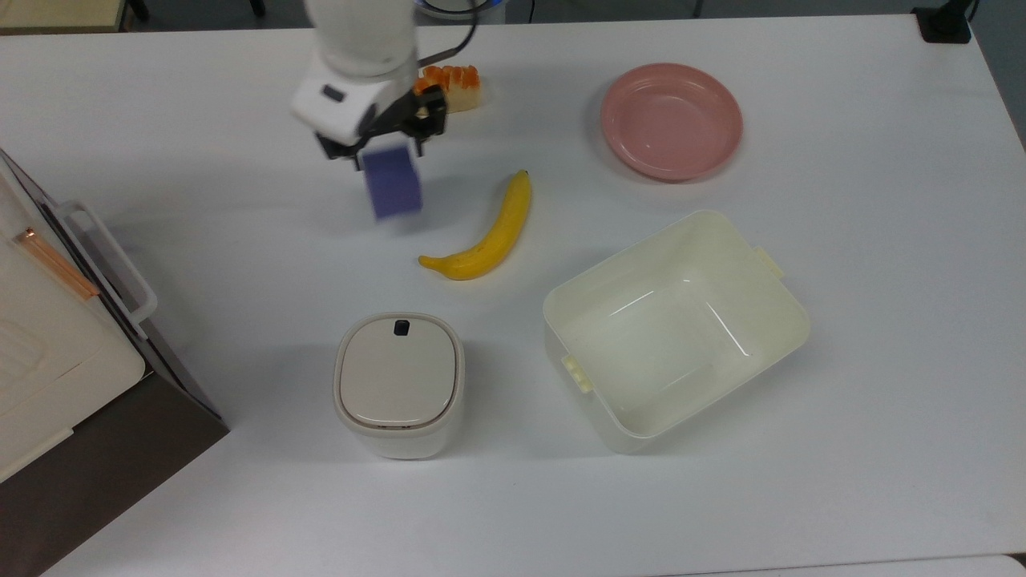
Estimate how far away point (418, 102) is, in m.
0.75
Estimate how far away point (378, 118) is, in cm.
69.4
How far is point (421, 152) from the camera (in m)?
0.84
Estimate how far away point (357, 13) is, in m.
0.54
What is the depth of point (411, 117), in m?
0.76
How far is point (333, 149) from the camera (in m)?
0.77
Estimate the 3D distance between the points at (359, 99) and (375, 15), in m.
0.10
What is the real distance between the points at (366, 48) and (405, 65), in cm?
5.6
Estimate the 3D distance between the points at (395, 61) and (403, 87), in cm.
4.5
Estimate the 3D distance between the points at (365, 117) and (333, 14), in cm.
10.6
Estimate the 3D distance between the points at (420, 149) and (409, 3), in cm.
26.8
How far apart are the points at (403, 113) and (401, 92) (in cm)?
5.0
